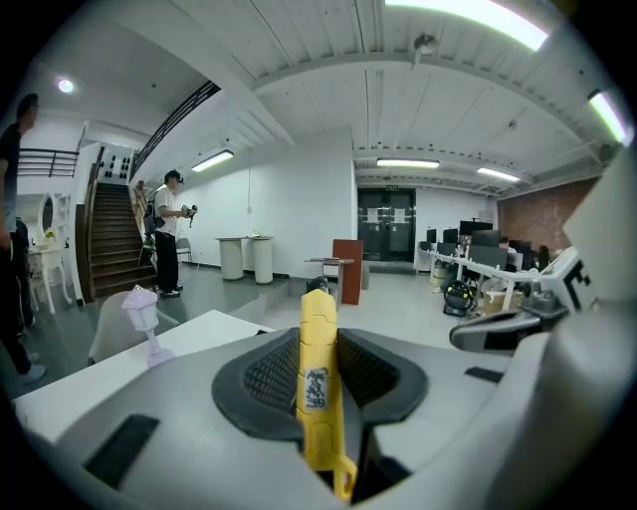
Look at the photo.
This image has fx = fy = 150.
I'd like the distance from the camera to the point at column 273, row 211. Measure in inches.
about 104.0in
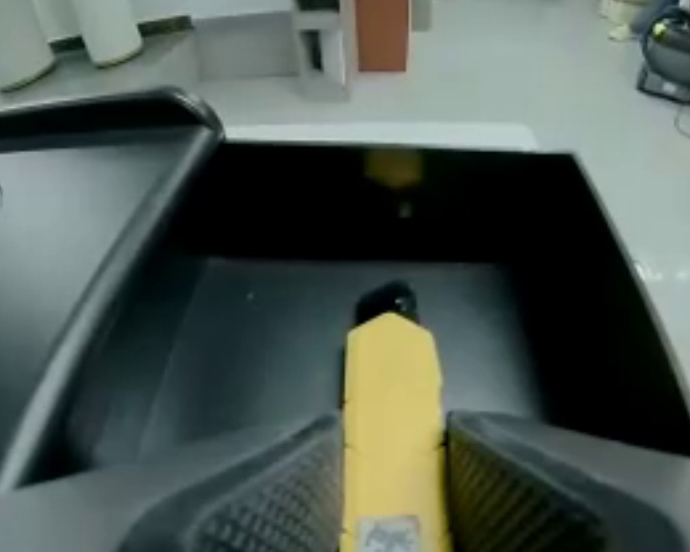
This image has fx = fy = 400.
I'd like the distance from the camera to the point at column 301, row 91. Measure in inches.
about 78.1in
